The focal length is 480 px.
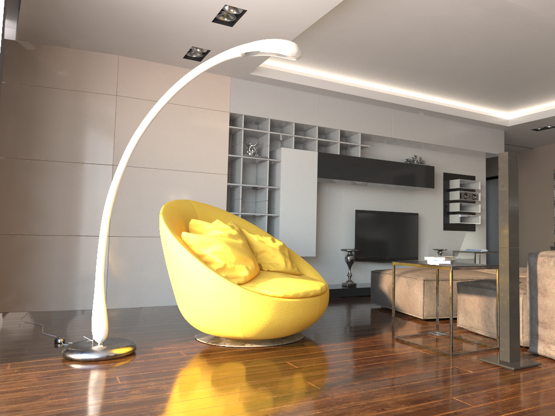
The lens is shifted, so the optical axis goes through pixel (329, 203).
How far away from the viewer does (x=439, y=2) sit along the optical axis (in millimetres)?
3953

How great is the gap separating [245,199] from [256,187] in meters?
0.29

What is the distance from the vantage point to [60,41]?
14.6 feet

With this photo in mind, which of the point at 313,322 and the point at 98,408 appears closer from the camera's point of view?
the point at 98,408

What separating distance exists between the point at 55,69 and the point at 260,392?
390 cm

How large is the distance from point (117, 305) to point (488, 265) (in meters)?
3.47

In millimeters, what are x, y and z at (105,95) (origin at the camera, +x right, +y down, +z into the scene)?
(-2203, -1058, 4681)

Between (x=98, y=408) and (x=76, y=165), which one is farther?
(x=76, y=165)

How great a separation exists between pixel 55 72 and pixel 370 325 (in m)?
3.76

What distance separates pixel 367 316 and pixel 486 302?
1.26 metres

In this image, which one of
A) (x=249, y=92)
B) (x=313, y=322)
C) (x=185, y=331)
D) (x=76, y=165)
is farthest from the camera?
(x=249, y=92)

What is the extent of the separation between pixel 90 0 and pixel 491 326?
12.7ft

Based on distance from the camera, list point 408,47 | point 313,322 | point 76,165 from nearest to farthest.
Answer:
1. point 313,322
2. point 76,165
3. point 408,47

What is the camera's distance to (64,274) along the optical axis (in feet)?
14.6

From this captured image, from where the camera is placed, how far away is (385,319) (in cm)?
429

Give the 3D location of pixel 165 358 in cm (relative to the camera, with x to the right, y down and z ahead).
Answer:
(-97, 91, 281)

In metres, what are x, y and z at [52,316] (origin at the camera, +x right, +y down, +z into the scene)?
(-2.40, 0.98, 4.12)

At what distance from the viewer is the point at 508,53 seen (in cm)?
499

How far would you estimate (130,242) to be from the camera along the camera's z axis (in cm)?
471

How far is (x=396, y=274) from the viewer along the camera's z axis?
4.67m

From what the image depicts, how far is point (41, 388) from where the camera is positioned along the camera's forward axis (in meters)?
2.23

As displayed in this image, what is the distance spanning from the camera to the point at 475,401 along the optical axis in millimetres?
2161

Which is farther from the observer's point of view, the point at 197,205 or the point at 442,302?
the point at 442,302
